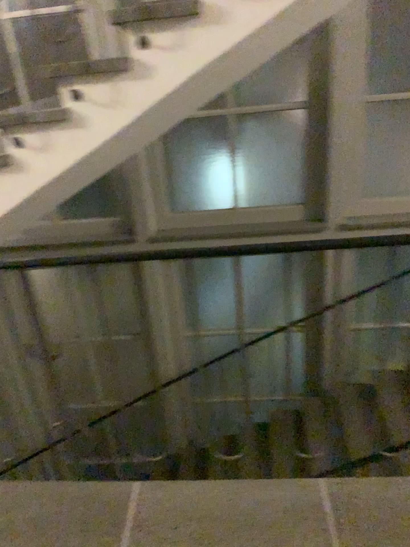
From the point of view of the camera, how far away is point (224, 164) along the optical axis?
3.95 metres

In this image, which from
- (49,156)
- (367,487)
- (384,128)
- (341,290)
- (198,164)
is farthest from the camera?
(341,290)

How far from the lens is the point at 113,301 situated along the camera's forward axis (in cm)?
443

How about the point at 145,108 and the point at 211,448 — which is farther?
the point at 211,448

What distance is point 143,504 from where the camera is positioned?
1.61 metres

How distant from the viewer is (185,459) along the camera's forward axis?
179 inches

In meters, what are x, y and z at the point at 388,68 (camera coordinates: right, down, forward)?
(1.40, -1.51, 3.46)

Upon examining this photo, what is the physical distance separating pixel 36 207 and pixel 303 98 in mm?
2391

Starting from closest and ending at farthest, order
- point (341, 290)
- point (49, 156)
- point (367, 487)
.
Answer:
point (367, 487) < point (49, 156) < point (341, 290)

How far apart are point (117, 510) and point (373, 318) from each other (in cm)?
341

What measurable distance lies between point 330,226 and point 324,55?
139 centimetres

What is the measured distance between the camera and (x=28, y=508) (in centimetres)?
165

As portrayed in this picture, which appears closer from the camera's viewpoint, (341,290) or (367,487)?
(367,487)

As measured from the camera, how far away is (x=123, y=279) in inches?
171

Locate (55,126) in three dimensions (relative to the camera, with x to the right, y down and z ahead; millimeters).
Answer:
(-623, -593, 1915)

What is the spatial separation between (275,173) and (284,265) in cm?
91

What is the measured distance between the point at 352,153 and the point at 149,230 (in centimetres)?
185

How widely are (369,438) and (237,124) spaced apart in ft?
9.16

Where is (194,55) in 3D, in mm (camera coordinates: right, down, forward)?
(-38, -836, 1800)

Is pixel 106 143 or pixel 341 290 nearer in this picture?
pixel 106 143

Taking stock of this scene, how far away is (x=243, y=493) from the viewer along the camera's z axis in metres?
1.62

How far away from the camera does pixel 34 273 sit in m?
4.32

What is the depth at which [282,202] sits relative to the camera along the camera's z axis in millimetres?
4004
